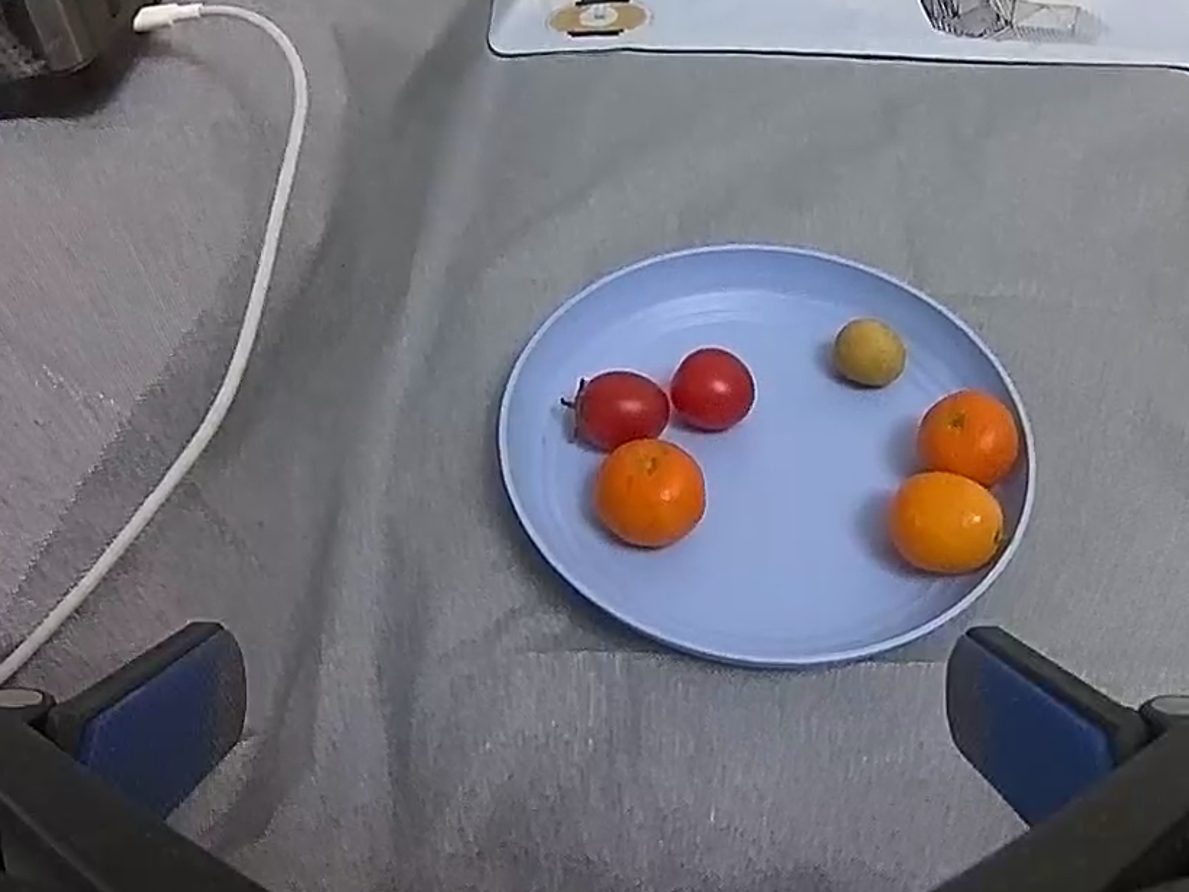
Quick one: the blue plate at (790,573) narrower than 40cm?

yes

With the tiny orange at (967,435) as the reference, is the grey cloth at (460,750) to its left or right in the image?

left

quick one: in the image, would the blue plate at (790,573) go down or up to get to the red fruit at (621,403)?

up

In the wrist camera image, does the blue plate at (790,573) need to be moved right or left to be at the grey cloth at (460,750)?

left

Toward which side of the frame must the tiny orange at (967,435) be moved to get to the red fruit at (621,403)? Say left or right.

left

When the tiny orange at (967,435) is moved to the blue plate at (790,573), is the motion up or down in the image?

down

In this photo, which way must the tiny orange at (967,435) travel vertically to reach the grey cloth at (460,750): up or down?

down

